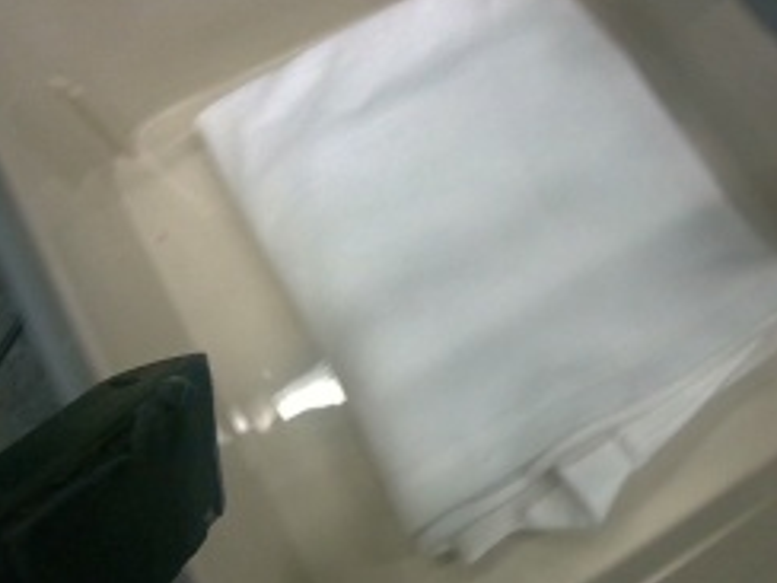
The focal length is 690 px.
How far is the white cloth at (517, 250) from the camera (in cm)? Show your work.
Real size: about 12.8 cm
Edges: (325, 351), (694, 158)
Size in pixels = sqrt((694 - 325)^2 + (351 - 158)^2) = 416 px
Depth = focal length * real size / size in pixels = 690 * 12.8 / 416 = 21.2 cm
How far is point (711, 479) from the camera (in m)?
0.221
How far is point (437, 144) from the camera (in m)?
0.221
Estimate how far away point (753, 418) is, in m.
0.227
